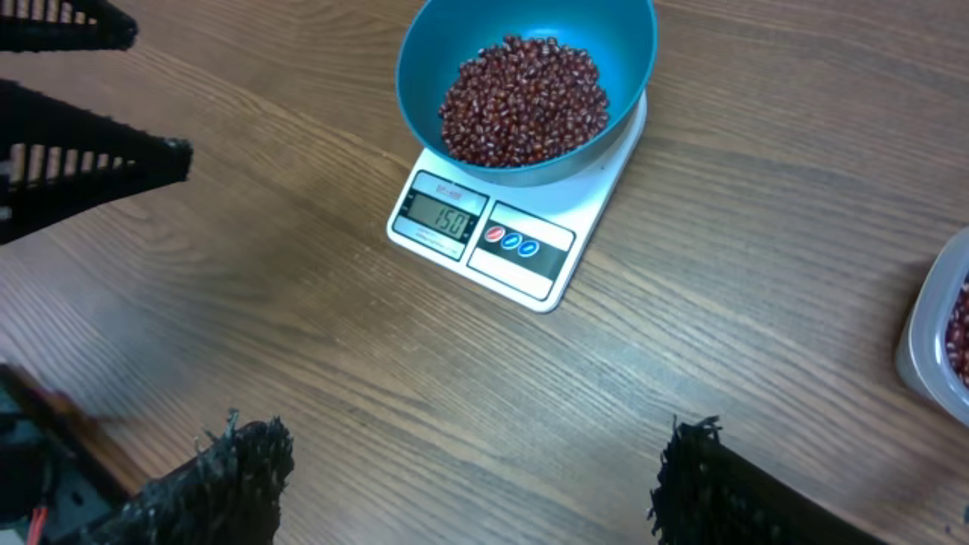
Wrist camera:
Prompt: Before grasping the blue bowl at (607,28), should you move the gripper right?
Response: Yep.

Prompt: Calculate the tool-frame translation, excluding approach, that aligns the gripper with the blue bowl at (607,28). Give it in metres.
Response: Right 0.087 metres, up 0.084 metres.

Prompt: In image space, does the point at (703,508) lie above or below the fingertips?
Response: Below.

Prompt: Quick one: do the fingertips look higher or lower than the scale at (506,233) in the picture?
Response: Lower.

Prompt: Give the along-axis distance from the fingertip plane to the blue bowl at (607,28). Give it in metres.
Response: 0.312 metres.

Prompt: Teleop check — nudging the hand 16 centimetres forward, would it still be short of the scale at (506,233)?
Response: Yep.

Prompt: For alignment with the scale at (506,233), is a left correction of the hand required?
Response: Nope.

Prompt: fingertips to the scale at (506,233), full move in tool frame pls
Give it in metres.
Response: Right 0.017 metres, down 0.057 metres, forward 0.274 metres.

